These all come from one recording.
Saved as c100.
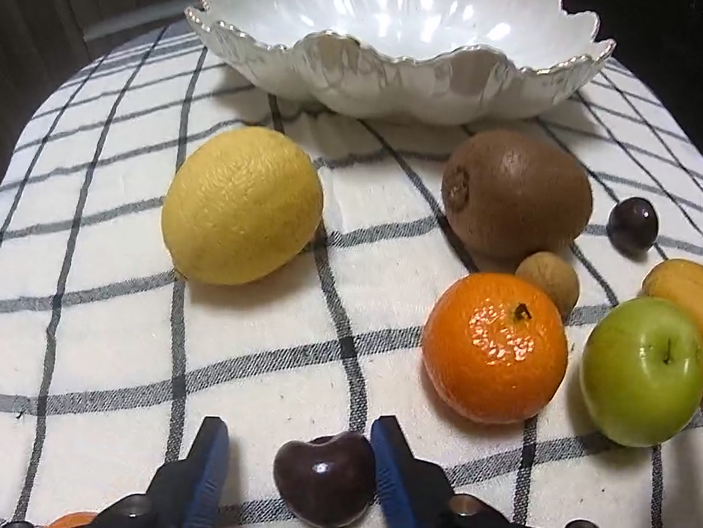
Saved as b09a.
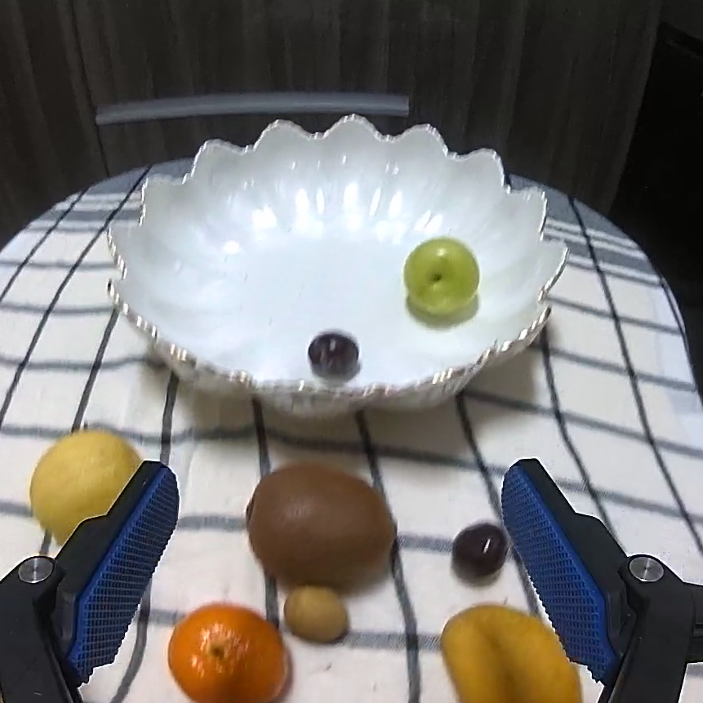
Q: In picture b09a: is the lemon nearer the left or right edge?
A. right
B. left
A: B. left
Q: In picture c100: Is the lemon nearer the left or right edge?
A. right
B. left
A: B. left
